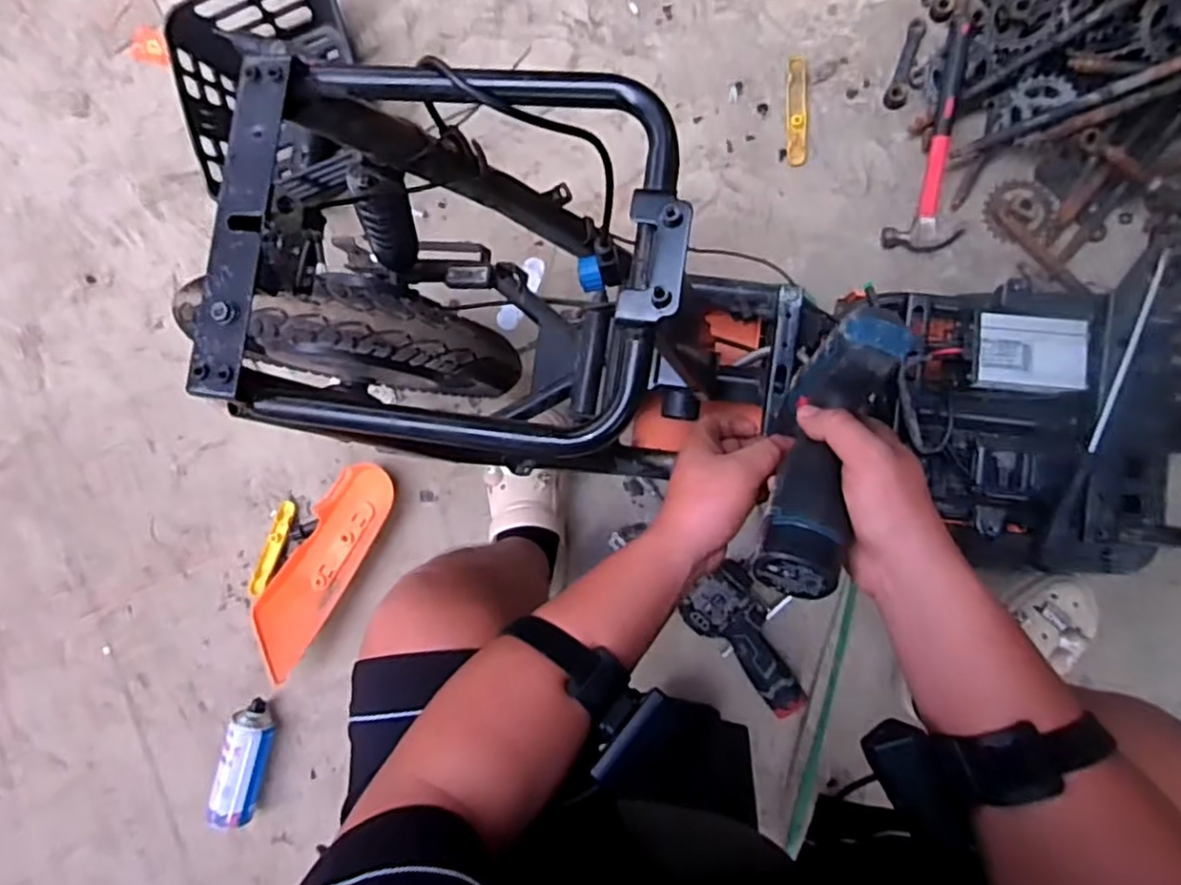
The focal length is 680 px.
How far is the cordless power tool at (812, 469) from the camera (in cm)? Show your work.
Opposite edges: (870, 306), (779, 591)
Real span parallel to the image plane ~ 20.4 cm
Span in pixels = sqrt((870 - 779)**2 + (591 - 306)**2) = 299 px
Distance = focal length * real span / span in pixels = 680 * 20.4 / 299 = 46.4 cm
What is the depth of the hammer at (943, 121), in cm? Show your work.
Opposite edges: (963, 12), (885, 248)
Real span parallel to the image plane ~ 34.5 cm
Span in pixels = sqrt((963 - 885)**2 + (248 - 12)**2) = 249 px
Distance = focal length * real span / span in pixels = 680 * 34.5 / 249 = 94.2 cm
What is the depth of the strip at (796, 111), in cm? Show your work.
Opposite edges: (797, 56), (796, 167)
Real span parallel to the image plane ~ 16.3 cm
Span in pixels = sqrt((797 - 796)**2 + (167 - 56)**2) = 111 px
Distance = focal length * real span / span in pixels = 680 * 16.3 / 111 = 99.9 cm
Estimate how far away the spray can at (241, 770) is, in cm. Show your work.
Opposite edges: (260, 697), (226, 829)
Real span parallel to the image plane ~ 21.3 cm
Span in pixels = sqrt((260 - 226)**2 + (829 - 697)**2) = 136 px
Distance = focal length * real span / span in pixels = 680 * 21.3 / 136 = 106.5 cm
